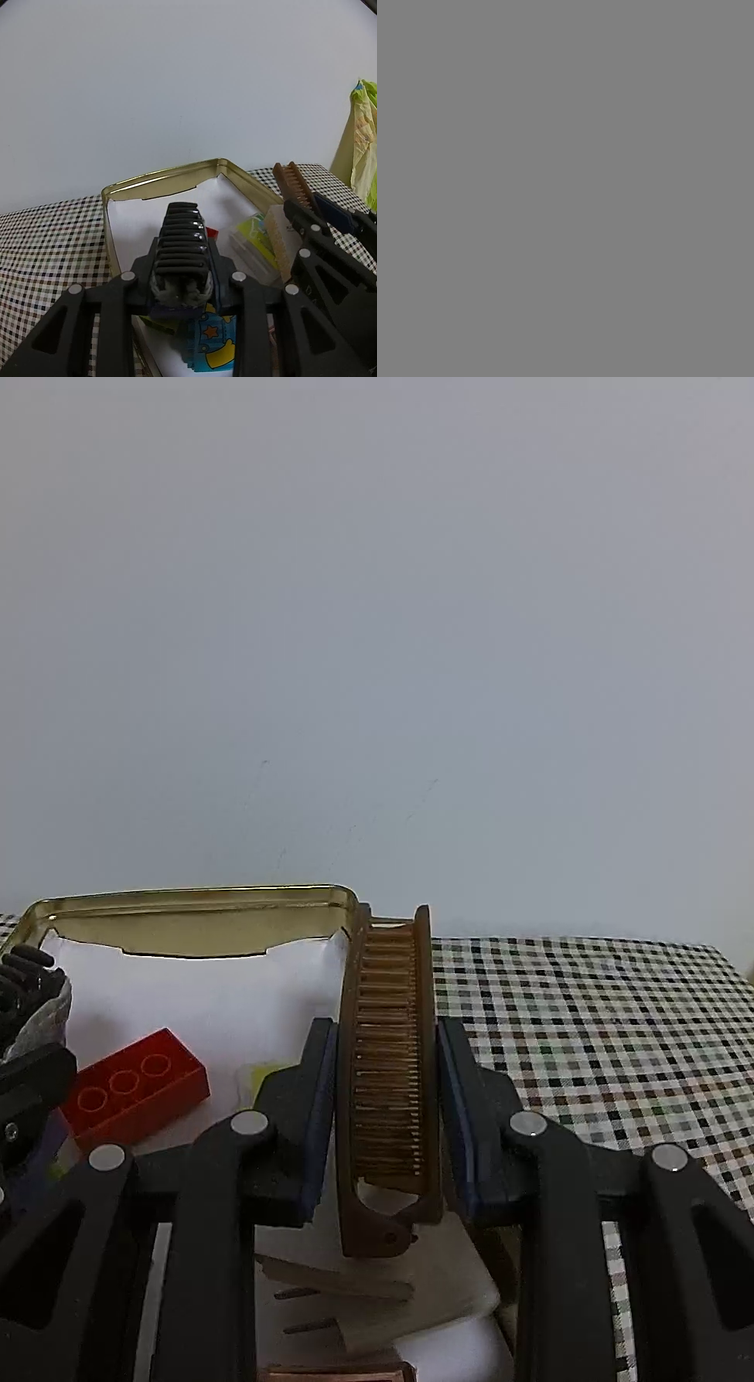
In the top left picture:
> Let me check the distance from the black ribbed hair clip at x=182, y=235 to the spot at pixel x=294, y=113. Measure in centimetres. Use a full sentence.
The distance separating the black ribbed hair clip at x=182, y=235 and the spot at pixel x=294, y=113 is roughly 36.0 cm.
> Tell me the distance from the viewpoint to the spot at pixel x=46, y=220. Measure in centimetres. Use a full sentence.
The camera sees the spot at pixel x=46, y=220 at a depth of 24.1 cm.
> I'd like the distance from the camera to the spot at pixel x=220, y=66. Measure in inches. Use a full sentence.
The depth of the spot at pixel x=220, y=66 is 9.3 in.
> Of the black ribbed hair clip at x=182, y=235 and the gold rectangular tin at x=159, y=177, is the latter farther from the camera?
Yes.
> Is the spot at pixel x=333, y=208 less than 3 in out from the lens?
No.
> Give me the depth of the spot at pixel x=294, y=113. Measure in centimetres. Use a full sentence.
In camera coordinates, the spot at pixel x=294, y=113 has a depth of 30.4 cm.
